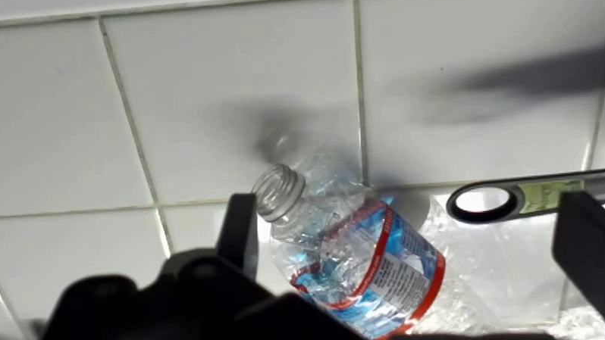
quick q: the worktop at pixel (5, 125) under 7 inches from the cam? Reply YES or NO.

NO.

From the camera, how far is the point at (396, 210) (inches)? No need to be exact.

It's 12 inches away.

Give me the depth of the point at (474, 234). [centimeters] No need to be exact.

I'd say 30 centimeters.

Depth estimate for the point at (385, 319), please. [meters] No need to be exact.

It's about 0.27 meters away.

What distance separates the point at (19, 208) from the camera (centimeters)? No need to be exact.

29 centimeters from the camera.

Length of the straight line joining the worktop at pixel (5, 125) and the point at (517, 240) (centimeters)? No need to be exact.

Looks like 27 centimeters.

